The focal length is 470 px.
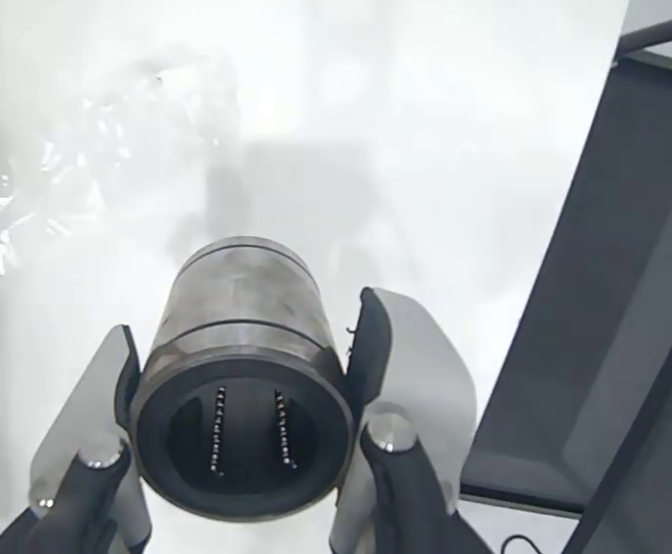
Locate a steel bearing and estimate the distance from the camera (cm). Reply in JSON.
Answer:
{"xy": [242, 296], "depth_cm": 10.6}

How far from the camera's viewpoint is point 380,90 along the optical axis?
0.198 meters

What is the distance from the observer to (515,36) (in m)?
0.199

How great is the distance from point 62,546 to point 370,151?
0.179 m

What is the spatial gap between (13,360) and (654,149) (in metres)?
0.905

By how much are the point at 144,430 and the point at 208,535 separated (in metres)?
0.218

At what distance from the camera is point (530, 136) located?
21.0cm

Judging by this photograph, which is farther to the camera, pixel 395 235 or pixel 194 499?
pixel 395 235

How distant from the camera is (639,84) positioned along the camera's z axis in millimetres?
770

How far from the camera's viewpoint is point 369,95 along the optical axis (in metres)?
0.198

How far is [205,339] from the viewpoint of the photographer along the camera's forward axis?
92 millimetres

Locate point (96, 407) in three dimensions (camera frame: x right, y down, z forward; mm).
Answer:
(-50, 27, 87)

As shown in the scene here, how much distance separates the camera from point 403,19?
19.2cm

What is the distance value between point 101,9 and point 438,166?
0.489ft

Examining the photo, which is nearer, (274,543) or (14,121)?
(14,121)

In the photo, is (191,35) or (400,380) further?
(191,35)

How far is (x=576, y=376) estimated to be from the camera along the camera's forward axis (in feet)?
2.926

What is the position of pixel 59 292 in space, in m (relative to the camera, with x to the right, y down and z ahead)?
(-0.134, 0.006, 0.207)
